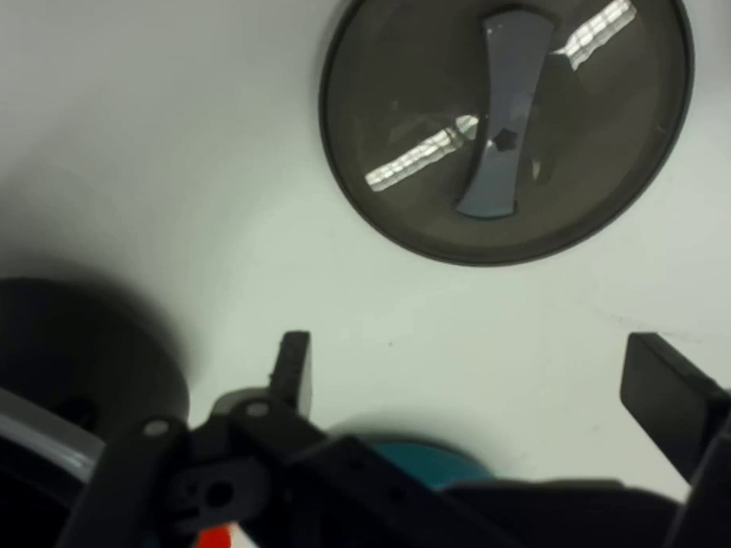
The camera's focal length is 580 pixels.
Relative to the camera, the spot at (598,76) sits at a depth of 173 mm.
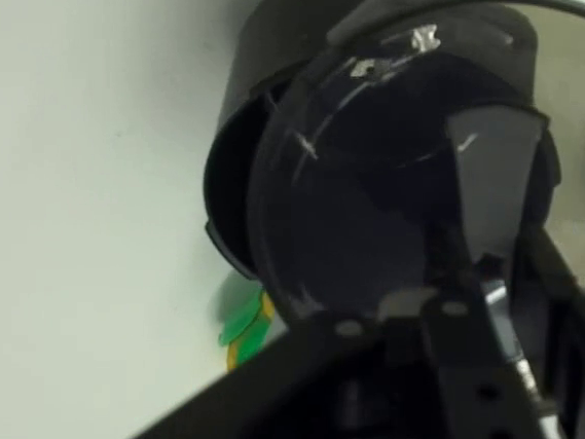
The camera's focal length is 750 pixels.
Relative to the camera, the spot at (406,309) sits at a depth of 139 mm.
